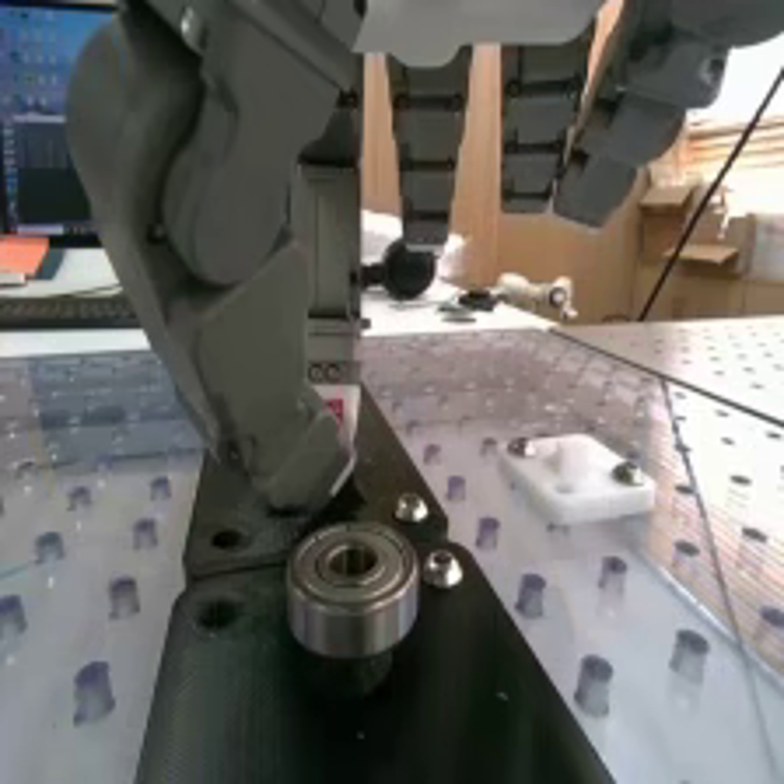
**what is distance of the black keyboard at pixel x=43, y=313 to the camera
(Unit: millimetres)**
about 745 mm

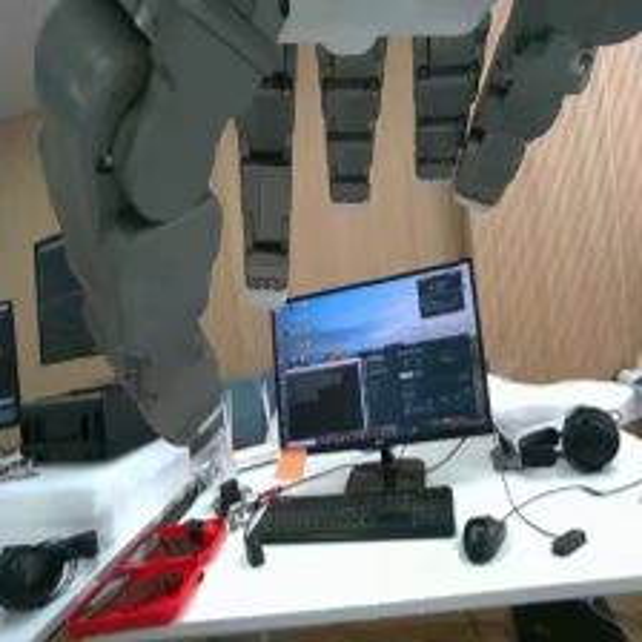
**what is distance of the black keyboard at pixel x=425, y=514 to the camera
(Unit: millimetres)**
about 818 mm

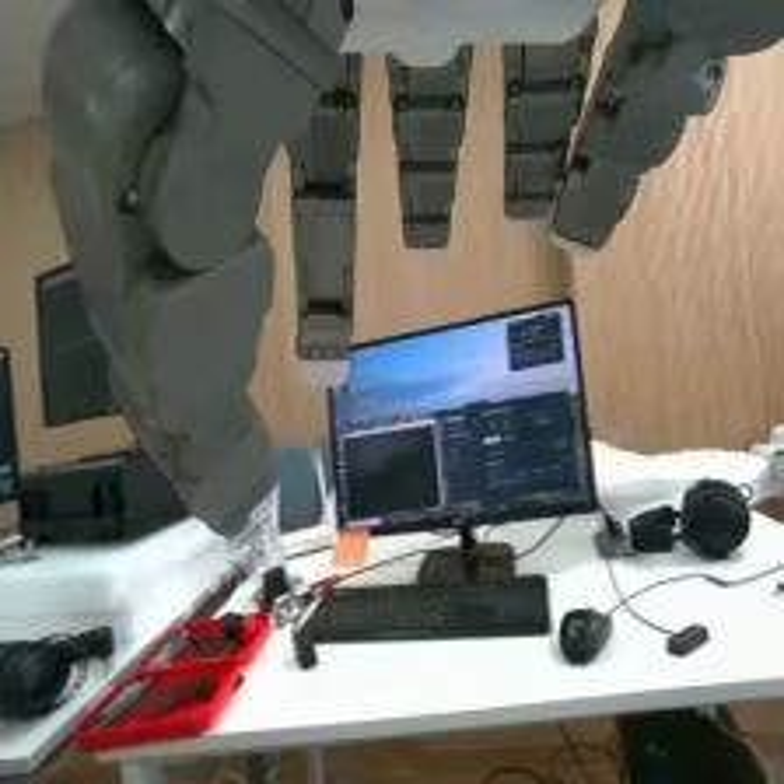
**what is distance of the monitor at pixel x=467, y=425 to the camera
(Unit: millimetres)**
about 1021 mm

